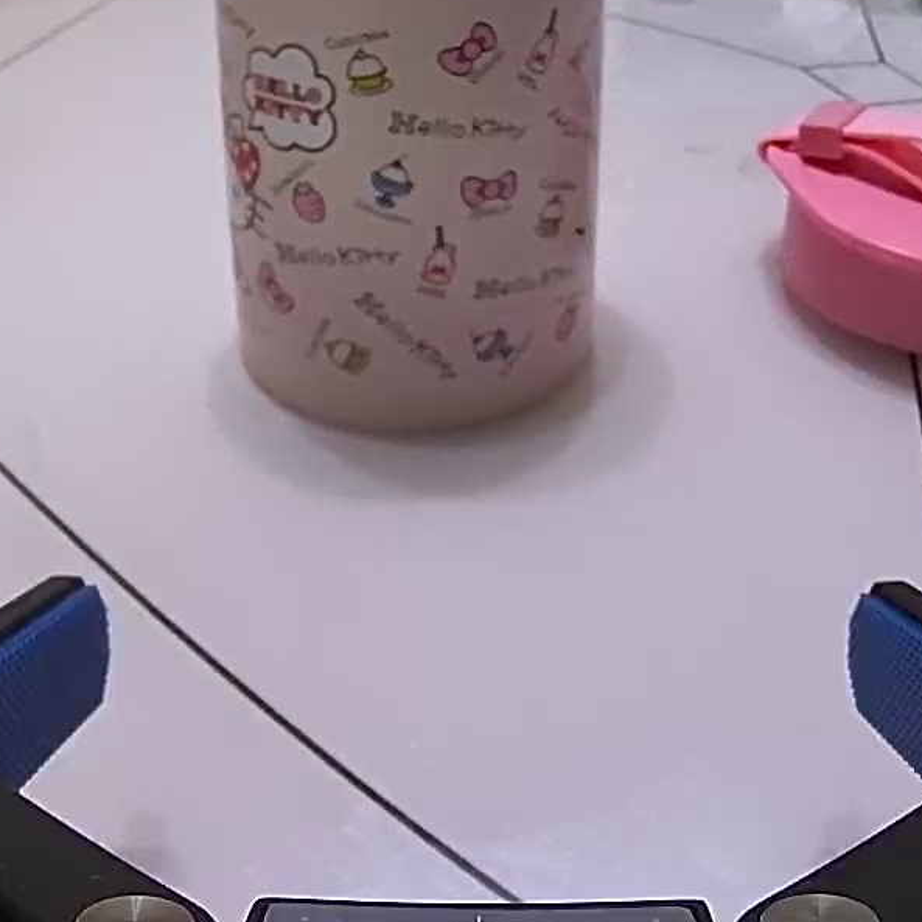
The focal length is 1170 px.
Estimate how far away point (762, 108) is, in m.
0.432
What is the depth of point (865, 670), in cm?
12.7
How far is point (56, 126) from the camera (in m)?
0.409
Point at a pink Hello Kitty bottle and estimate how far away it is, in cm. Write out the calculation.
Pixel: (415, 153)
Opposite edges: (221, 107), (600, 107)
Apparent size = 600 - 221 = 379 px
True size ≈ 7.9 cm
Distance from the camera = focal length * true size / apparent size = 1170 * 7.9 / 379 = 24.4 cm
